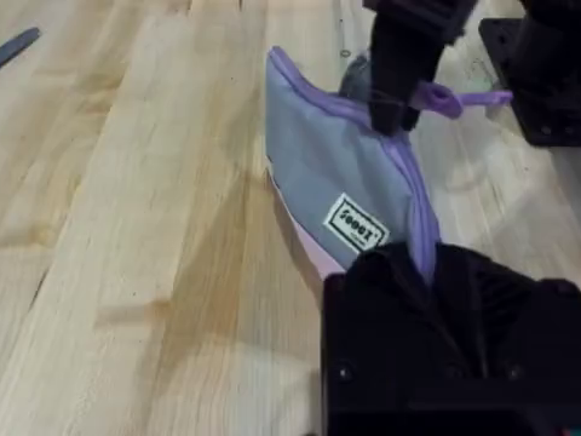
Q1. Is the point at <27, 237> nearer to the camera than the point at <143, 368>, or the other way round? Answer in JSON.
A1. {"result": "point at <143, 368>"}

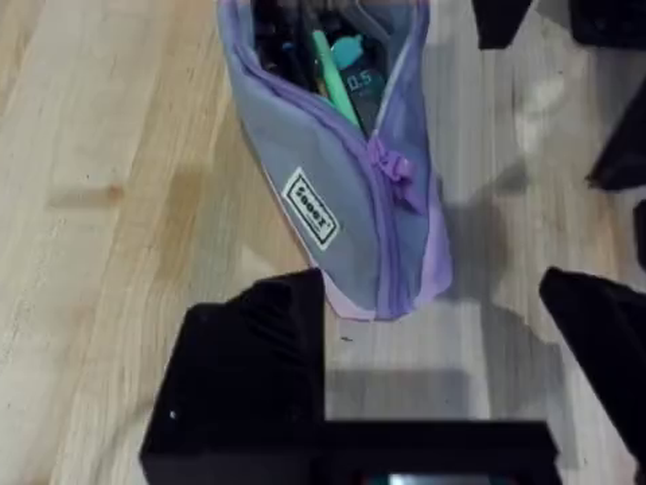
Q2. Is the bag near <346, 189> nearer to the camera than the table near <43, 231>, or the other way round? Answer in JSON.
A2. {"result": "bag"}

